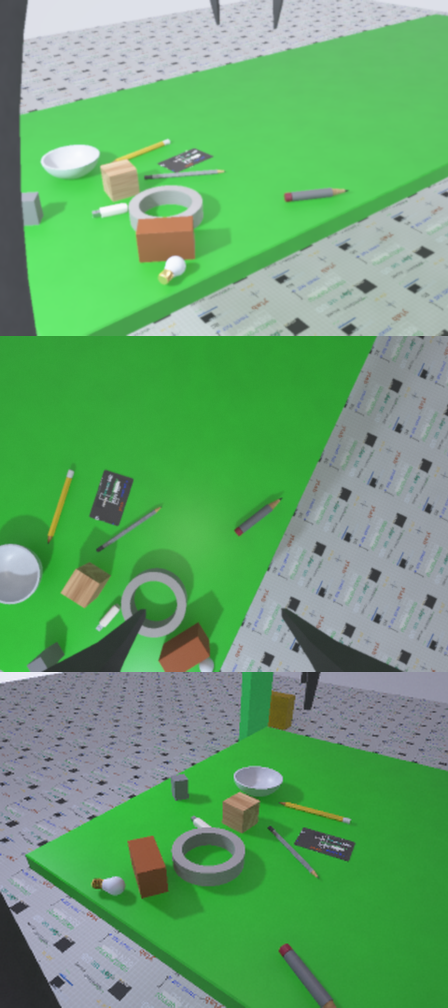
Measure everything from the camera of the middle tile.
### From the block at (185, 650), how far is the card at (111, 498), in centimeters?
27 centimeters

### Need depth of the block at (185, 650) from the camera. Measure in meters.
0.34 meters

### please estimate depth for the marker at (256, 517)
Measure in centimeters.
39 centimeters

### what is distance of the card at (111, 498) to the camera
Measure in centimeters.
38 centimeters

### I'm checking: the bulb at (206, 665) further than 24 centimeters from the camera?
yes

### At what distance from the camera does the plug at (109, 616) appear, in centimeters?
36 centimeters

